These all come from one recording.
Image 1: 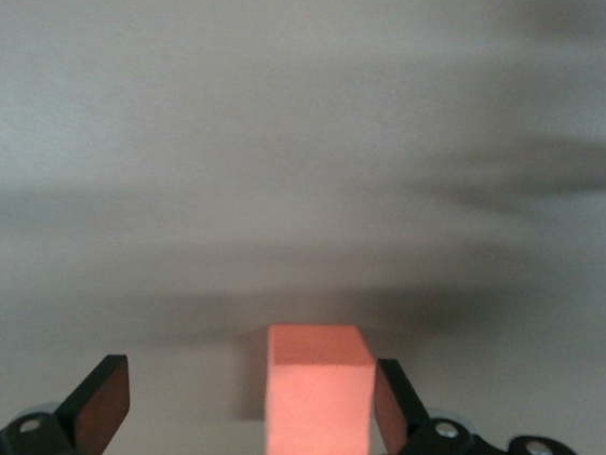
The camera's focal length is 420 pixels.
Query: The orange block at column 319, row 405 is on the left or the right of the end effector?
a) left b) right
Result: b
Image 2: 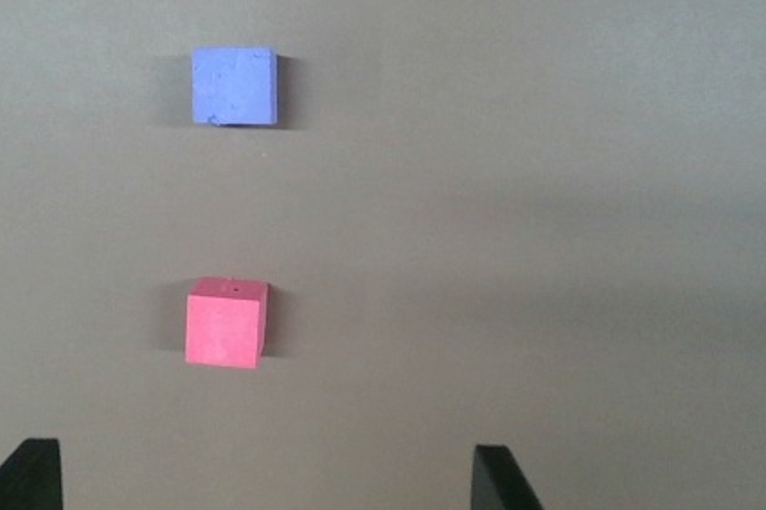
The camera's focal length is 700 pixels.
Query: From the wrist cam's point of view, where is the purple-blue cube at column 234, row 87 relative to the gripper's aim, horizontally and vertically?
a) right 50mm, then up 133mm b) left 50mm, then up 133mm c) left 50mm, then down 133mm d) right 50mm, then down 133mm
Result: b
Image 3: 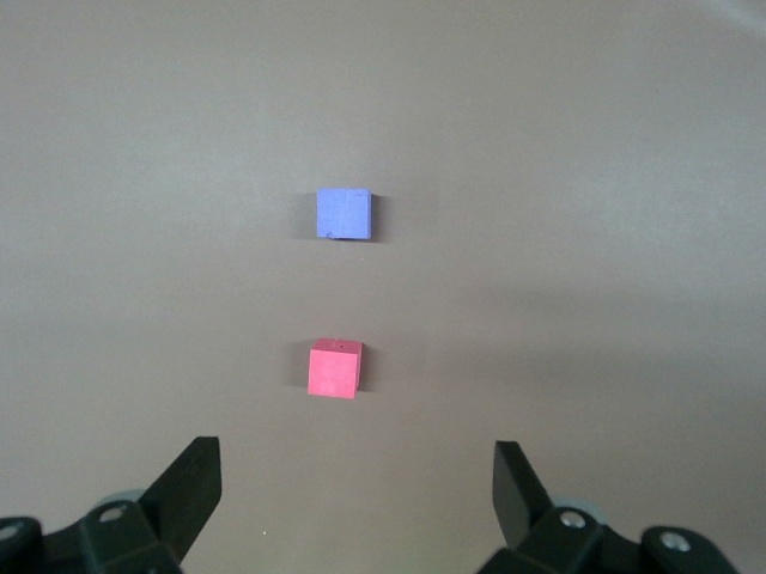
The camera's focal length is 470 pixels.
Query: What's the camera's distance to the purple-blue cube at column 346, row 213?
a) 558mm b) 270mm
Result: a
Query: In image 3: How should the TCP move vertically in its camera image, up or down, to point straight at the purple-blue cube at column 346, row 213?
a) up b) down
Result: a
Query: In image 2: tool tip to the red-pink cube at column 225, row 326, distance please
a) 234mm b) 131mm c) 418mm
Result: c
